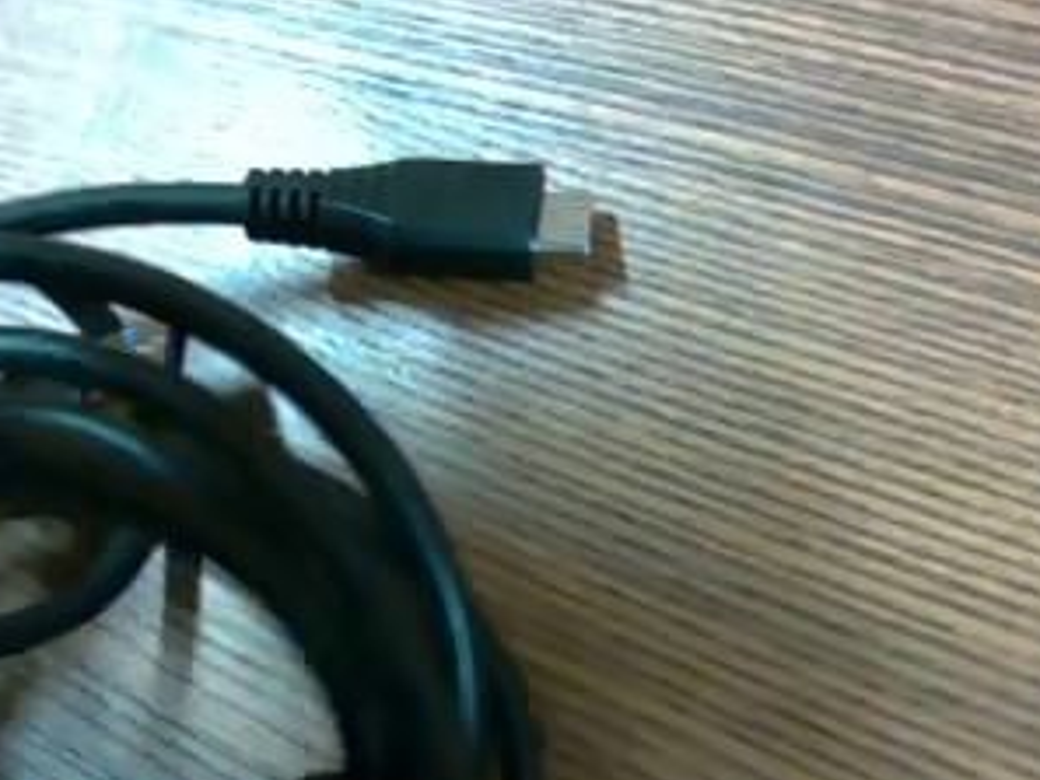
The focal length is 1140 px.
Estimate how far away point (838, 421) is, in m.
0.137
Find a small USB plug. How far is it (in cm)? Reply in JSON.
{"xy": [453, 218], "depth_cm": 14.3}
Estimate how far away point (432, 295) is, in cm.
15.5
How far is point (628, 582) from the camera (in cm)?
14.1
